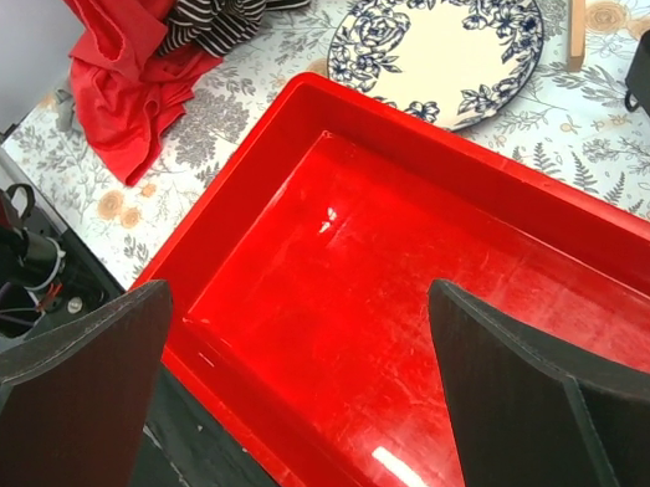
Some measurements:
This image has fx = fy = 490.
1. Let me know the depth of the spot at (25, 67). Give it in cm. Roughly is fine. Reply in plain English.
Approximately 72 cm.
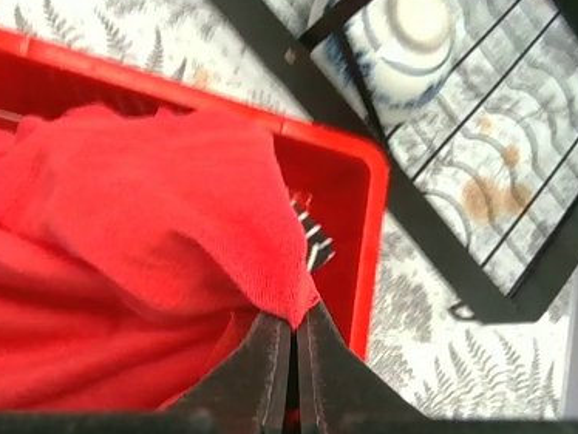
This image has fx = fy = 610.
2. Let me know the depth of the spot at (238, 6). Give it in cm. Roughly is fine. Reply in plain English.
Approximately 40 cm.
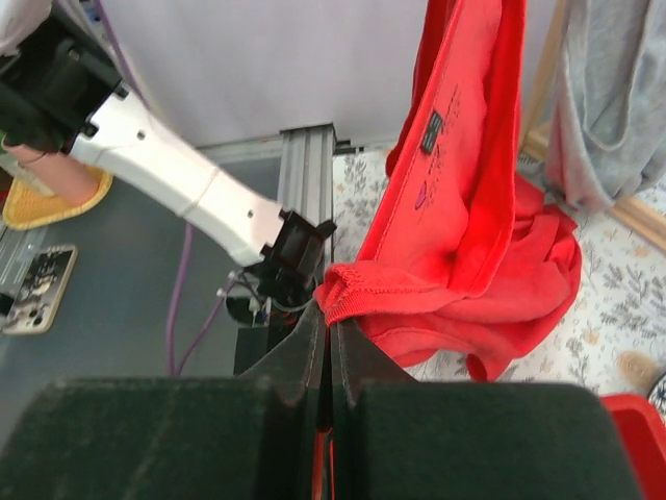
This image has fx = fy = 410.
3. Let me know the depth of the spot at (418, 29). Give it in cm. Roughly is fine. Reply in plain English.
Approximately 57 cm.
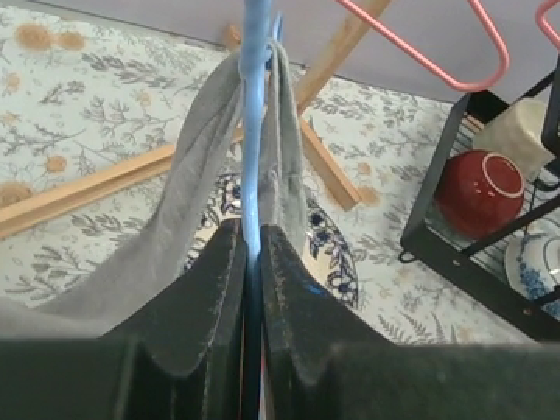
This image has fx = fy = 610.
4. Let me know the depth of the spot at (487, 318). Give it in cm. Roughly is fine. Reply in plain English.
Approximately 73 cm.
